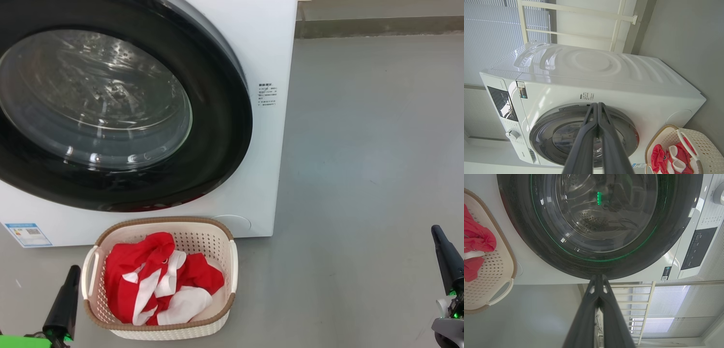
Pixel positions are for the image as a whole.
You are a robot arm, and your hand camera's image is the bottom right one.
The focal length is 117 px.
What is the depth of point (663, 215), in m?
0.307
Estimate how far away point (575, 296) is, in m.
1.566
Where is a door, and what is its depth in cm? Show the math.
Position in the image: (671, 234)
Edge pixels: (514, 227), (685, 227)
Size in the image = 685 − 514 = 171 px
True size ≈ 47.7 cm
Depth = focal length × true size / size in the image = 117 × 47.7 / 171 = 32.6 cm
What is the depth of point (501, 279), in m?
0.408
